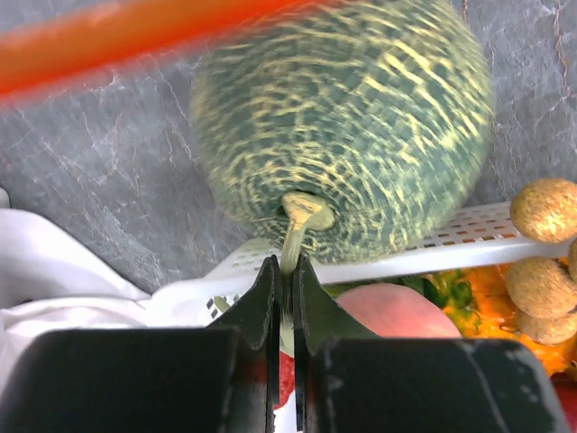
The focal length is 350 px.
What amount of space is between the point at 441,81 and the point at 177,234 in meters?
0.261

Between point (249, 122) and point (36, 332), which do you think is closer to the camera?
point (249, 122)

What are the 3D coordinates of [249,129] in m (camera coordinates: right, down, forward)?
(-0.015, -0.030, 0.119)

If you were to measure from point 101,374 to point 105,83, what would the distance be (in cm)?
27.5

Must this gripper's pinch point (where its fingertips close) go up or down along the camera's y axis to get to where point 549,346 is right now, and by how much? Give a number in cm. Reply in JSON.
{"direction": "down", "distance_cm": 5.0}

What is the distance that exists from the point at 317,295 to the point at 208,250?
0.238 m

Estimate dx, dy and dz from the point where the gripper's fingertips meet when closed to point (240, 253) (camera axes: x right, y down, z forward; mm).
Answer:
(-38, 8, 115)

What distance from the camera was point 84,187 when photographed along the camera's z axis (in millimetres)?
301

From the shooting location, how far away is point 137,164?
0.933 feet

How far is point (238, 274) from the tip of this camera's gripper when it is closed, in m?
0.063

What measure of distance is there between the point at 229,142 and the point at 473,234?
139mm

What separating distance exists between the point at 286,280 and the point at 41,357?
8.6cm

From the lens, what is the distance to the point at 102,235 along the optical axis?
327 mm

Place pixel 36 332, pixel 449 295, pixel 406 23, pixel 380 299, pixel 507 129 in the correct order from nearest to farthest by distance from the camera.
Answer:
pixel 406 23
pixel 380 299
pixel 449 295
pixel 507 129
pixel 36 332

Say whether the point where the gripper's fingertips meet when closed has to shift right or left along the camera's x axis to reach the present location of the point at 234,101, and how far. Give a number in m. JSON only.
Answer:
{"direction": "left", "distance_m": 0.019}

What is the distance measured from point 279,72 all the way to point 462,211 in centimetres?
19.3

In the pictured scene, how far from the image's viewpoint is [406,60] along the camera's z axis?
0.355ft

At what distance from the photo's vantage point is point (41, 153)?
0.289 meters

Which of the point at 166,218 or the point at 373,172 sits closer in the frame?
the point at 373,172

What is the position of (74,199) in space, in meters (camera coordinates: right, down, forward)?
(-0.194, -0.016, 0.309)

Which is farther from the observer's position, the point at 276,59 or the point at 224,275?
the point at 224,275

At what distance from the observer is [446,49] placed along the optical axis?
0.113 m

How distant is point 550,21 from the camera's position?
0.667ft

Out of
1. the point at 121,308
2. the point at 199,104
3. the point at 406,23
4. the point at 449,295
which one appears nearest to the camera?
the point at 406,23

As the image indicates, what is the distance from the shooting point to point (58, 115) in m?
0.270

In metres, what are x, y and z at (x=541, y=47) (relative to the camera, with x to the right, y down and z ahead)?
(0.149, -0.102, 0.210)

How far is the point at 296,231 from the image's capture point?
4.96 inches
